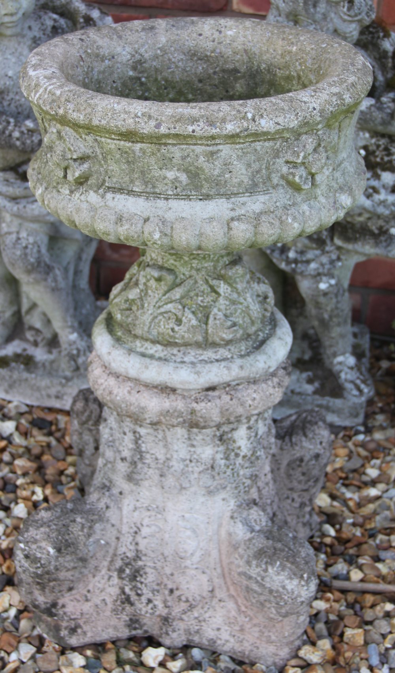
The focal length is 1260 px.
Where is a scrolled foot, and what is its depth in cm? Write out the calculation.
Position in the image: (62, 552)
Edges: (25, 602), (102, 500)
Span in pixels = sqrt((102 - 25)^2 + (602 - 500)^2) = 128 px
True span: about 16.6 cm
Distance = focal length * true span / span in pixels = 1260 * 16.6 / 128 = 163.4 cm
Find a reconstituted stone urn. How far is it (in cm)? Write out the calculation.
Position in the image: (190, 324)
Edges: (175, 645), (204, 23)
Span in pixels = sqrt((204 - 175)^2 + (645 - 23)^2) = 623 px
True span: about 78.6 cm
Distance = focal length * true span / span in pixels = 1260 * 78.6 / 623 = 159.0 cm
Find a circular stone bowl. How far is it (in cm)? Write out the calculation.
Position in the image: (196, 131)
Edges: (42, 131), (352, 133)
Span in pixels = sqrt((352 - 42)^2 + (133 - 131)^2) = 310 px
True span: about 34.6 cm
Distance = focal length * true span / span in pixels = 1260 * 34.6 / 310 = 140.6 cm
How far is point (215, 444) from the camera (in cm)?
159.3
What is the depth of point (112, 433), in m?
1.661
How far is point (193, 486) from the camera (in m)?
1.622
